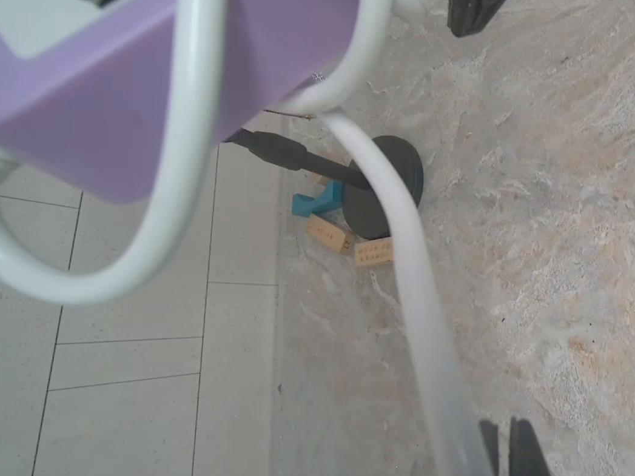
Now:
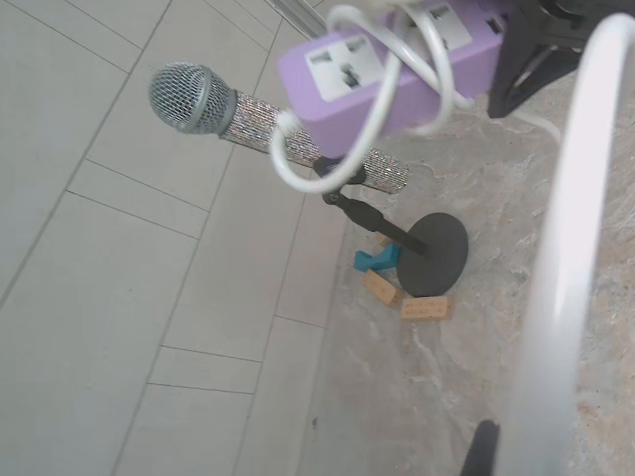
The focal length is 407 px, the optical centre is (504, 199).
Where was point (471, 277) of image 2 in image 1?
[430, 208]
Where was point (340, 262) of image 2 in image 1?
[280, 208]
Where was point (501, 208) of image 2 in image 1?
[456, 121]
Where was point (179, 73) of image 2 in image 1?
out of view
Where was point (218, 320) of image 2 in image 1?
[131, 301]
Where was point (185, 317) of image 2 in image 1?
[82, 306]
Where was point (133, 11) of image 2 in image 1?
out of view
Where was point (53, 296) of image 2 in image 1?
out of view
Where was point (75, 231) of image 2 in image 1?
out of view
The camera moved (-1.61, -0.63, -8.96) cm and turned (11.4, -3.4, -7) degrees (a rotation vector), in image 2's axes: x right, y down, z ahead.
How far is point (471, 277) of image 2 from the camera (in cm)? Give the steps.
In image 1: (430, 208)
Lens distortion: small
Without the rotation = (430, 208) rotated by (-11.4, 3.4, 7) degrees = (448, 282)
Shift in x = 448 - 471 = -23 px
Pixels from centre = 448 - 504 = -56 px
Depth = (focal length × move right - pixels from centre × move ahead) / shift = (407 × (-1.61) - (-56) × (-8.96)) / (-23) = (-655.27 - 501.76) / (-23) = -1157.03 / (-23) = 50.3 cm
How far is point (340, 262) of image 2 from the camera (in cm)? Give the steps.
In image 1: (280, 208)
Lens distortion: small
Without the rotation = (280, 208) rotated by (-11.4, 3.4, 7) degrees = (303, 263)
Shift in x = 303 - 340 = -37 px
Pixels from centre = 303 - 504 = -201 px
Depth = (focal length × move right - pixels from centre × move ahead) / shift = (407 × (-1.61) - (-201) × (-8.96)) / (-37) = (-655.27 - 1800.96) / (-37) = -2456.23 / (-37) = 66.4 cm
